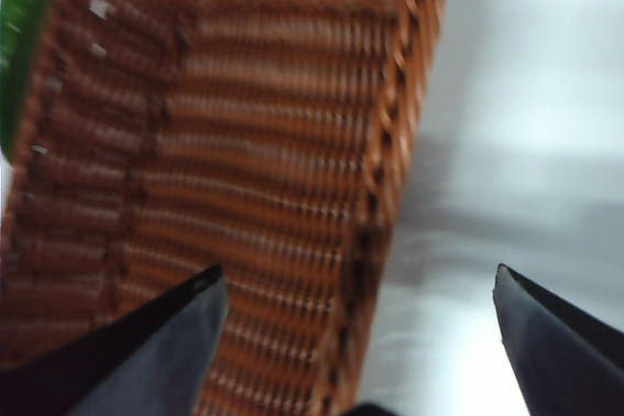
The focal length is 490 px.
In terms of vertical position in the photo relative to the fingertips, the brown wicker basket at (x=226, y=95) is further up.
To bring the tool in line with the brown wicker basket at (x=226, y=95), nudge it left.
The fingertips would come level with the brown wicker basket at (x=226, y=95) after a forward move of 15 centimetres.
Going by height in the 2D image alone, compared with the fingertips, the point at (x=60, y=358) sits lower.
